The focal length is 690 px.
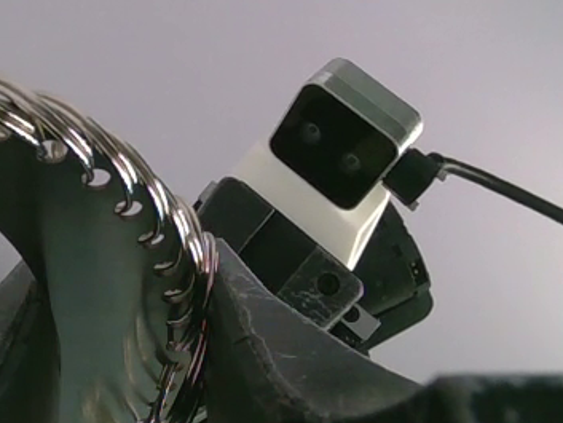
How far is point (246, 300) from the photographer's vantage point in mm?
107

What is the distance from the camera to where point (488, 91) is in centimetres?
81.6

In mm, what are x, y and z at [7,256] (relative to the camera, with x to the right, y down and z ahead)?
(-316, 53, 757)

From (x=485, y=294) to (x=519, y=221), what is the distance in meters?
0.09

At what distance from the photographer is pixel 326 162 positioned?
25.7 cm

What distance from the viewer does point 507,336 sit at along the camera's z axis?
2.675 feet

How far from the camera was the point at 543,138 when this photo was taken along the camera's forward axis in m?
0.82

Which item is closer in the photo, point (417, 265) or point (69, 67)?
point (417, 265)

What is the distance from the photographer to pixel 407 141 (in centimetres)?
24.9

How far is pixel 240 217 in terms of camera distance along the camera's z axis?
0.795 feet

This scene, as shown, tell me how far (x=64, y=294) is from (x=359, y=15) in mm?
739

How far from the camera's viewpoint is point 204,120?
2.596ft

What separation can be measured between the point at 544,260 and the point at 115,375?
2.489 feet

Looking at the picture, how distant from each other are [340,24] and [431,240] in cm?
26.2

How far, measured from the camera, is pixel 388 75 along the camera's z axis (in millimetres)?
804

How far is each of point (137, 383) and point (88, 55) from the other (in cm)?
71.2

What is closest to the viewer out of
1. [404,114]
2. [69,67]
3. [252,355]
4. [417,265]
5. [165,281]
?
[252,355]

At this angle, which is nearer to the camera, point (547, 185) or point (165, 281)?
point (165, 281)

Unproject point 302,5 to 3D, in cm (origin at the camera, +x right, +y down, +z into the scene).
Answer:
(2.1, -23.7, 79.9)

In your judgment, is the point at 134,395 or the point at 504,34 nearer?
the point at 134,395

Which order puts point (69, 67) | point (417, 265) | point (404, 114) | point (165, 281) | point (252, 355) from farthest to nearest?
1. point (69, 67)
2. point (417, 265)
3. point (404, 114)
4. point (165, 281)
5. point (252, 355)

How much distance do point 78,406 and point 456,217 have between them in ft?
2.35

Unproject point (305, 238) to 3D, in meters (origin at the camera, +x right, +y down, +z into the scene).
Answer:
(0.007, 0.009, 0.245)
